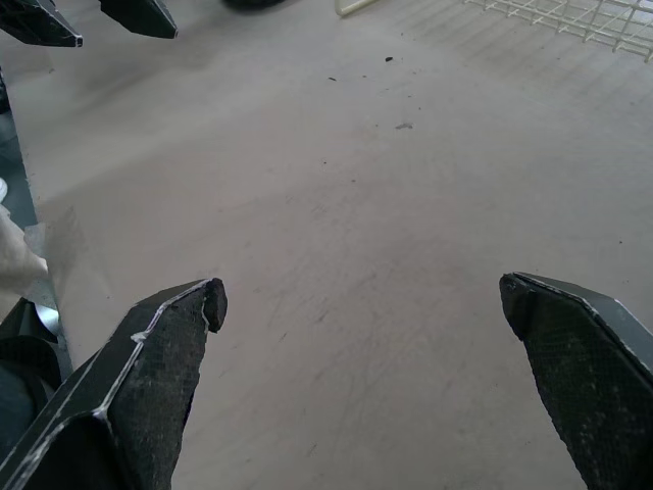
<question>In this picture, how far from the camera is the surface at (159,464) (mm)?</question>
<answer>70</answer>
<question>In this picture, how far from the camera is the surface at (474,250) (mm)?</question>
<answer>164</answer>
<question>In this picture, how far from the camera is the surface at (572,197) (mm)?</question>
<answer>172</answer>
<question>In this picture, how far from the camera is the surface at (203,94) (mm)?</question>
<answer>264</answer>
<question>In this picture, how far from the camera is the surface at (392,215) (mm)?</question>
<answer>181</answer>
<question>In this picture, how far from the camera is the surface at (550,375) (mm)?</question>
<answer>83</answer>
